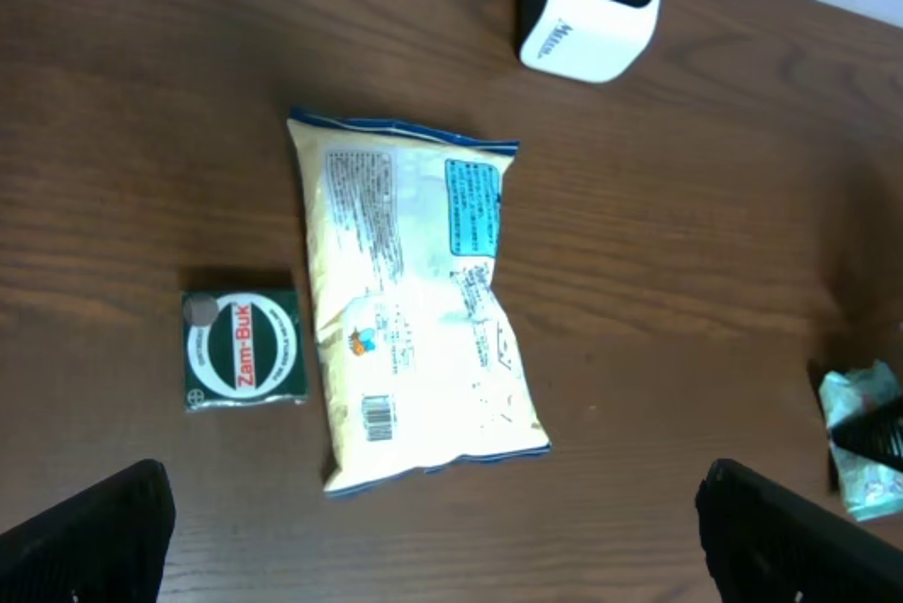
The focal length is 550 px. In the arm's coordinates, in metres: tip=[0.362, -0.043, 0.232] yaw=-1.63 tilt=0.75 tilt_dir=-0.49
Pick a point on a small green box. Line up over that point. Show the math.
Small green box: at (243, 323)
Going straight down, the gripper lands at: (276, 437)
Error right in the image ≈ -0.024 m
Error up in the image ≈ 0.061 m
Image right, in the arm's axes = (cos(yaw), sin(yaw)) = (cos(-1.63), sin(-1.63)) = (-0.059, -0.998)
Image up, in the arm's axes = (-sin(yaw), cos(yaw)) = (0.998, -0.059)
Move = error right × image right + error up × image up = -0.024 × (-0.059, -0.998) + 0.061 × (0.998, -0.059) = (0.062, 0.020) m
New position = tip + move = (0.362, -0.043) + (0.062, 0.020) = (0.424, -0.023) m
Length of the move = √(0.062² + 0.020²) = 0.065 m
Lined up before moving (within 0.02 m)? 0.065 ≥ 0.02, so no
